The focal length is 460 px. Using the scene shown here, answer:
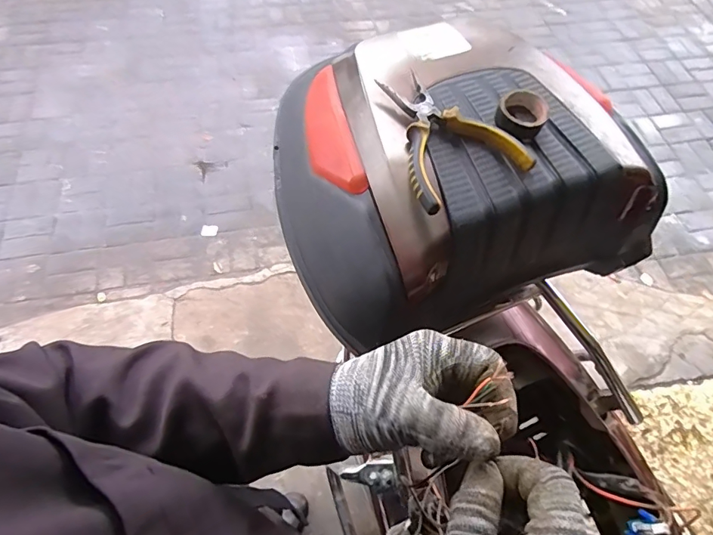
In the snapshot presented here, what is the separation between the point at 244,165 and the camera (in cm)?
213.2

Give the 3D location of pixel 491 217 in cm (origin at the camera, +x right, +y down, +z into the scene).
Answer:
(11.4, -4.3, 38.6)

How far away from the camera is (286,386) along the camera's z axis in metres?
0.278

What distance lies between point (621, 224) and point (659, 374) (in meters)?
1.334

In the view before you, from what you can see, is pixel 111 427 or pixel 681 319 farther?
pixel 681 319

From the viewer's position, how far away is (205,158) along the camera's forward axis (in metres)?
2.139

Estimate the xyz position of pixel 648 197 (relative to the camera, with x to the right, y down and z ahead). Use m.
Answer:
(0.277, -0.066, 0.431)

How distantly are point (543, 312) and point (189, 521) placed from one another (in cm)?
169.6

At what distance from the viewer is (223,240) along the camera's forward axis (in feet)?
6.333

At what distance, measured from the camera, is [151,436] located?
0.292 m

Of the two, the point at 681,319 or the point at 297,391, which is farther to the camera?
the point at 681,319

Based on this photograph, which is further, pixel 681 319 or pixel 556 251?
pixel 681 319

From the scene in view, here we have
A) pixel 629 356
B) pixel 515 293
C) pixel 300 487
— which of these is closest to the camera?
pixel 515 293

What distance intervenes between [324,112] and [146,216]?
5.671 ft

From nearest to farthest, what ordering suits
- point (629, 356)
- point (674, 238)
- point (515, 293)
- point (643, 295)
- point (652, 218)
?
point (652, 218) < point (515, 293) < point (629, 356) < point (643, 295) < point (674, 238)

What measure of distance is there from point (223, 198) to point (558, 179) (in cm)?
184.1

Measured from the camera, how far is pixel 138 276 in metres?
1.791

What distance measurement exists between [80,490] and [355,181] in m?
0.298

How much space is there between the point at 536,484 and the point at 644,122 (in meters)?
2.725

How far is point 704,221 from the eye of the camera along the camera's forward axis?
203.6cm

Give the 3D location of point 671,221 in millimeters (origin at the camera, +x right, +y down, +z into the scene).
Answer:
(1396, -206, 2019)

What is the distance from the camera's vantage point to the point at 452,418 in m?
0.243

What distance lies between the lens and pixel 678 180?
215.6 centimetres
